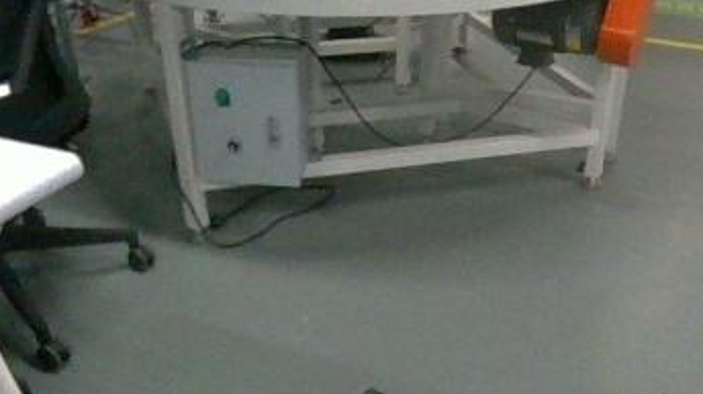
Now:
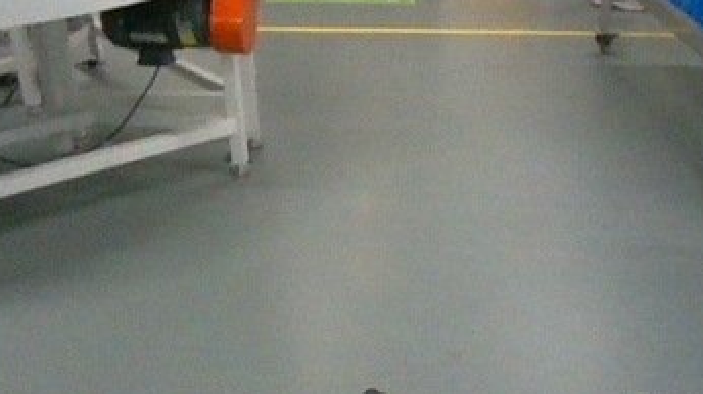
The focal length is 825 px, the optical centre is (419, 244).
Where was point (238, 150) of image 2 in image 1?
[593, 162]
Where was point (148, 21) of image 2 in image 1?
[537, 21]
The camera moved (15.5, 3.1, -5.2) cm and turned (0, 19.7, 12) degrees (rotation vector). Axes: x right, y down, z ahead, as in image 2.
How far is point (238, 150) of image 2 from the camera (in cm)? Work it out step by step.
In image 1: (593, 162)
Lens distortion: small
Corrected for the turn = (593, 162) rotated by (0, -19.7, -12) degrees = (287, 158)
Parallax in x = 287 − 238 = 49 px
Pixels from centre = 287 − 419 = -132 px
Depth = (focal length × move right − pixels from centre × move ahead) ÷ parallax = (825 × 15.5 − (-132) × (-5.2)) ÷ 49 = (12787.5 − 686.4) ÷ 49 = 12101.1 ÷ 49 = 247.0 cm
